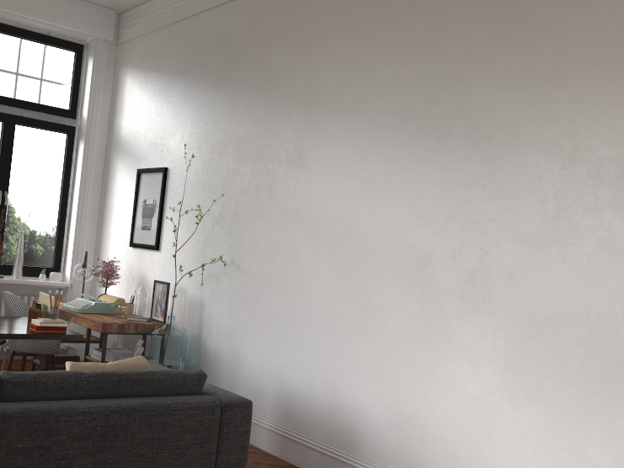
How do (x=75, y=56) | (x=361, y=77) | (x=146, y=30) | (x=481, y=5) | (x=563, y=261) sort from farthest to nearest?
(x=75, y=56), (x=146, y=30), (x=361, y=77), (x=481, y=5), (x=563, y=261)

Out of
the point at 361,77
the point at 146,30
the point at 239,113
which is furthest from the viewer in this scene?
the point at 146,30

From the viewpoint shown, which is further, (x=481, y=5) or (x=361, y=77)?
(x=361, y=77)

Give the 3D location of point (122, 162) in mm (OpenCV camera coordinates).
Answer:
(-2062, -773, 8193)

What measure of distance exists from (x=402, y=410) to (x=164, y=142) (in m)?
4.05

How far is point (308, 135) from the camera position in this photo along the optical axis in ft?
18.2

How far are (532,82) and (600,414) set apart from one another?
5.78ft

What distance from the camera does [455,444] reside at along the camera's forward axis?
4169 millimetres

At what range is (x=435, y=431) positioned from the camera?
429cm

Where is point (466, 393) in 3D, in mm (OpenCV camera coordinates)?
(864, 894, 4146)

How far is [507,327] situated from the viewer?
397 centimetres

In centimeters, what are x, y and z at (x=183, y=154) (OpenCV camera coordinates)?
(-122, -75, 710)

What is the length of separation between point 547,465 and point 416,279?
1341mm

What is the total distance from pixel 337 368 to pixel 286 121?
197 cm

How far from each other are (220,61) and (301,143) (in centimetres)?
158

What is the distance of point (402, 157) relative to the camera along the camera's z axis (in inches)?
187

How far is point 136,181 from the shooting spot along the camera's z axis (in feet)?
25.6

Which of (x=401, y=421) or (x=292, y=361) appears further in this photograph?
(x=292, y=361)

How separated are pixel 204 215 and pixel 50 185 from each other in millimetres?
2736

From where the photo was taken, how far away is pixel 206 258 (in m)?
6.56

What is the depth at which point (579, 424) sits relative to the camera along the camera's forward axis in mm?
3578

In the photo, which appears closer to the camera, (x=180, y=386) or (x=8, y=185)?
(x=180, y=386)

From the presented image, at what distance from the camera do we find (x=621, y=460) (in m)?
3.40
